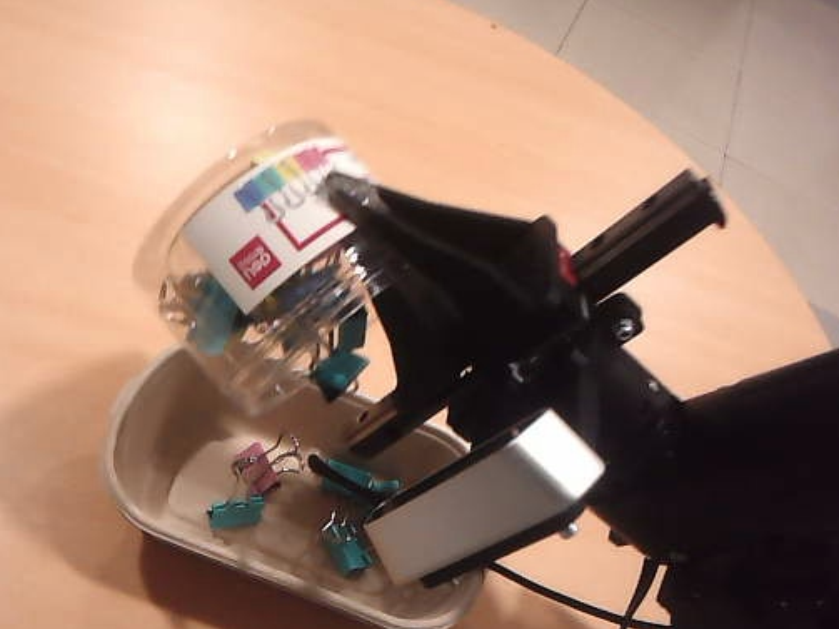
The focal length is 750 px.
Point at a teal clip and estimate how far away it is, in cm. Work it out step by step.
Position in the image: (224, 513)
Opposite edges: (208, 518), (261, 509)
Span in pixels = √((261 − 208)² + (518 − 509)²) = 54 px
Actual span ≈ 2.7 cm
Depth = focal length × actual span / span in pixels = 750 × 2.7 / 54 = 37.5 cm
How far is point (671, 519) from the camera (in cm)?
29.8
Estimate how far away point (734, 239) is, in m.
0.669
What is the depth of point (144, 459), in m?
0.375
